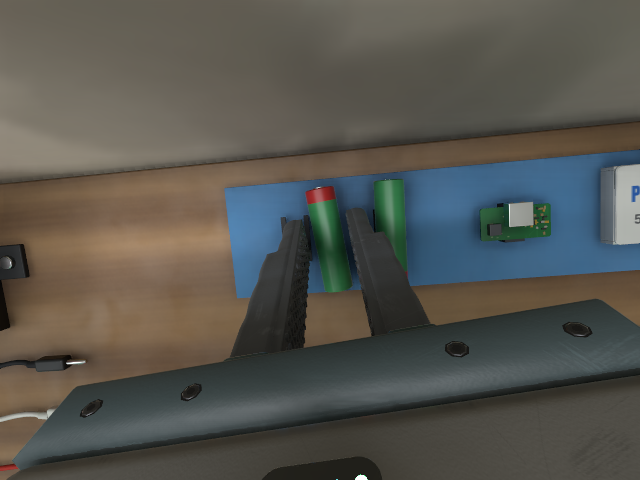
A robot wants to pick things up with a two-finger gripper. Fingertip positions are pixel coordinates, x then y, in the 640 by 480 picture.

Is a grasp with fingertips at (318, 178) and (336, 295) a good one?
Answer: Yes

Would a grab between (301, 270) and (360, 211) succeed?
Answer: Yes

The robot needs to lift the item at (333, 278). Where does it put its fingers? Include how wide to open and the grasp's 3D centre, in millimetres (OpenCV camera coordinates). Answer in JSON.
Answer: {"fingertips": [[298, 244], [360, 232]], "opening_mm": 41, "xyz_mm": [6, -1, 213]}

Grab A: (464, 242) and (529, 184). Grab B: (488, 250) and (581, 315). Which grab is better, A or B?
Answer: A

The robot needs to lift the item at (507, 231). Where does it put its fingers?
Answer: [[508, 258], [510, 183]]

